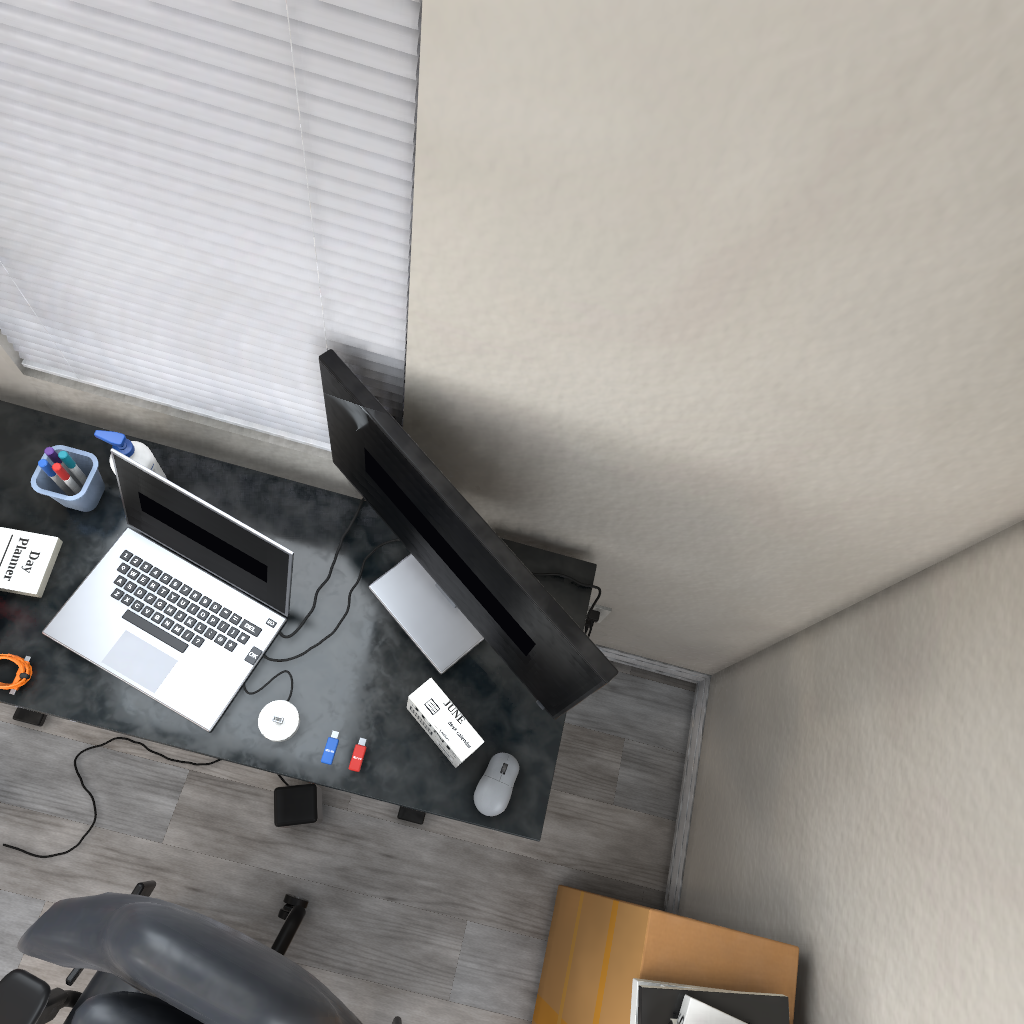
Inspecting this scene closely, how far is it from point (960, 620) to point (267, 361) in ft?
3.798

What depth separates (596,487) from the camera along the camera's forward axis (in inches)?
55.64

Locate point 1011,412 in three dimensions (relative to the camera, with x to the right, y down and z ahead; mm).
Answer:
(593, -118, 976)

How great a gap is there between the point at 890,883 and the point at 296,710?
1.003 meters

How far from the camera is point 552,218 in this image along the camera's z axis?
34.00 inches

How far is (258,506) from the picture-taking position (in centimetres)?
159.9

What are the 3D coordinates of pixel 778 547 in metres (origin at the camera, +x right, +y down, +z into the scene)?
(0.474, 0.063, 1.461)

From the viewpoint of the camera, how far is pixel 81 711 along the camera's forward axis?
141.9cm

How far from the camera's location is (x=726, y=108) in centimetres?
70.0

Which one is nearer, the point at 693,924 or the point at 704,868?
the point at 693,924

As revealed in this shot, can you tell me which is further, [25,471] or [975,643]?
[25,471]

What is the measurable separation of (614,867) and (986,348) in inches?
67.47

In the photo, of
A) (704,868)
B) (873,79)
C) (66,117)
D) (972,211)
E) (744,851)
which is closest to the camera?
(873,79)

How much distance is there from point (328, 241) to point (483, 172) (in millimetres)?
266

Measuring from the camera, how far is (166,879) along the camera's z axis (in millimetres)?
2010

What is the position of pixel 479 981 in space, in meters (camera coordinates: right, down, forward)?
(-0.080, 1.158, 2.026)

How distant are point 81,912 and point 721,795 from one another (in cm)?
146.3

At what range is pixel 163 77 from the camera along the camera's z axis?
83.3cm

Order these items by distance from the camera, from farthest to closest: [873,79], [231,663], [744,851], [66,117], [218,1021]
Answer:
[744,851] > [231,663] > [66,117] > [218,1021] > [873,79]

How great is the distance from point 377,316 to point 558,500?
0.520 meters

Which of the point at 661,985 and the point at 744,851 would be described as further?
the point at 744,851

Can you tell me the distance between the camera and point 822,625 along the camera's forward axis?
1.724 m

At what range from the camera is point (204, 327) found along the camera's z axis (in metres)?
1.261
